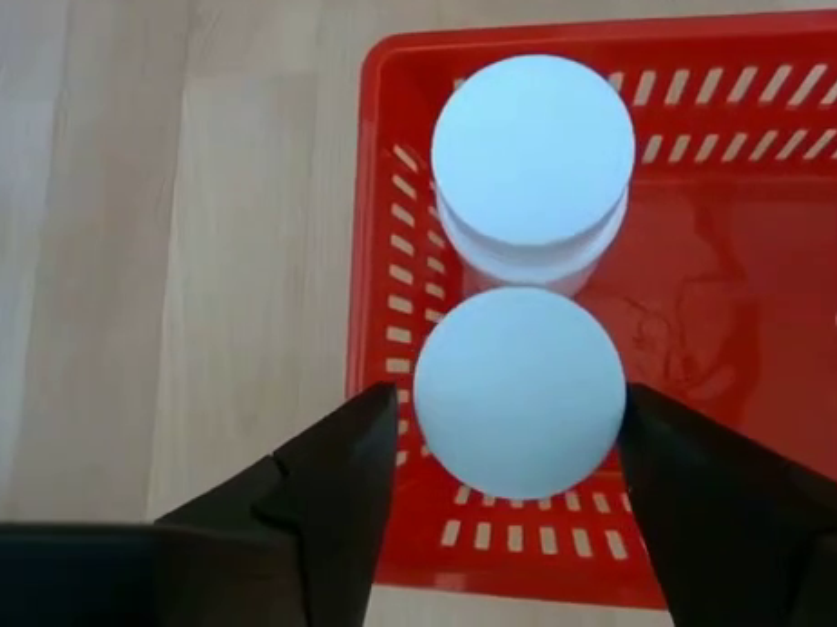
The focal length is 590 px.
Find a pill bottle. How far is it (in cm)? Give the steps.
Position in the image: (519, 383)
Opposite edges: (444, 318), (595, 469)
Apparent size = √((595 - 444)² + (469 - 318)²) = 214 px
Physical size ≈ 3.3 cm
Depth = focal length · physical size / apparent size = 590 · 3.3 / 214 = 9.1 cm
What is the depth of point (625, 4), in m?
0.173
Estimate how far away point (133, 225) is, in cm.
18.5
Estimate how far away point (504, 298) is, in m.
0.094
